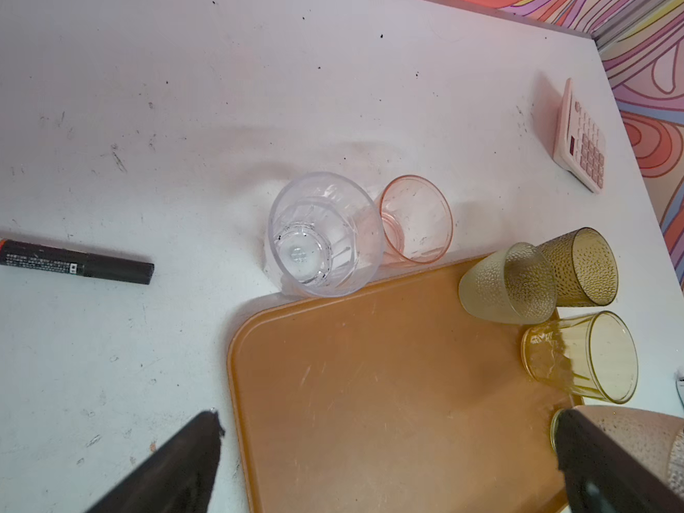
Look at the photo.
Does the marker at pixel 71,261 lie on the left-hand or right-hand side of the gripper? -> To center on the marker at pixel 71,261, the arm must translate left.
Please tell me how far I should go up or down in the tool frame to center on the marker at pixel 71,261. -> For the arm to point straight at the marker at pixel 71,261, its up/down shift in the end effector's frame is 28 millimeters down.
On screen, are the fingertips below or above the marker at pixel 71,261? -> The fingertips appear below the marker at pixel 71,261 in the camera image.
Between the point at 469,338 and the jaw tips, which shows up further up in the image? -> In the image, the point at 469,338 appears further up.
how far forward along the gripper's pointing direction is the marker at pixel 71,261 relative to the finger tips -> Along the tool axis, the marker at pixel 71,261 sits beyond the tool tip by 139 millimeters.
